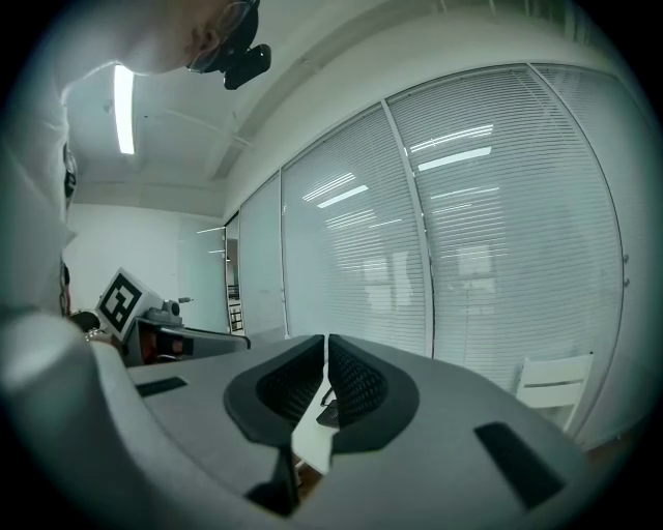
Is it the spot at pixel [272, 340] or the spot at pixel [209, 283] that's farther from the camera? Reply in plain English.
=> I think the spot at pixel [209, 283].
Is it the spot at pixel [314, 332] or the spot at pixel [288, 315] that's farther from the camera? Reply in plain English.
=> I think the spot at pixel [288, 315].
Is it the spot at pixel [269, 327] or the spot at pixel [323, 324] that's farther from the camera? Reply in plain English.
=> I think the spot at pixel [269, 327].
How far back from the lens is the spot at pixel [260, 300]? Reply in plain English.
=> Roughly 157 centimetres.
What's the straight distance from the spot at pixel [260, 300] over to the spot at pixel [314, 332]? Reply in plain English.
=> It's about 81 centimetres.
